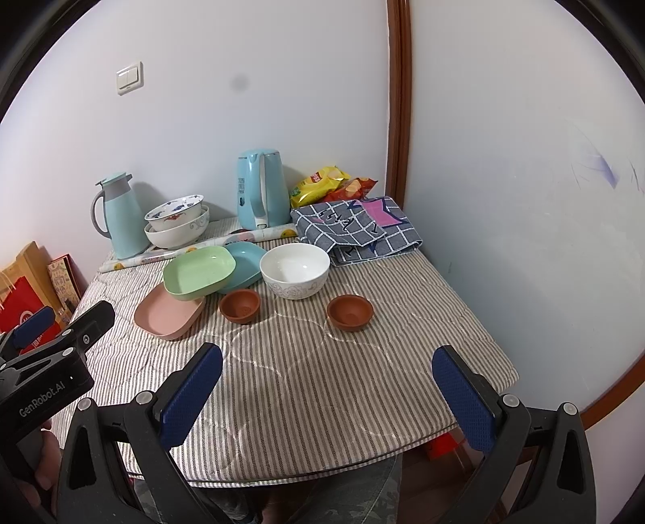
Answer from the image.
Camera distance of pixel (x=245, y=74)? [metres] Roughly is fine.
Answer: Close to 0.48 meters.
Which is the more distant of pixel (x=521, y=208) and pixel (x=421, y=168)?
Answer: I'd go with pixel (x=421, y=168).
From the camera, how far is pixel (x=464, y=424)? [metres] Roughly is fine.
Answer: The camera is 0.07 meters from pixel (x=464, y=424).
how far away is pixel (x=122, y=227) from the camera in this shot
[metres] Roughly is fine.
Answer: Close to 0.50 meters.
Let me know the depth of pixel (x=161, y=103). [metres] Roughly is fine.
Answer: Roughly 0.45 meters from the viewpoint.
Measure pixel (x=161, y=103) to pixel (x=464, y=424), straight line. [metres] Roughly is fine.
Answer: They're about 0.83 meters apart.
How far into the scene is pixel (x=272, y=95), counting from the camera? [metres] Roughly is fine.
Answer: Close to 0.54 meters.
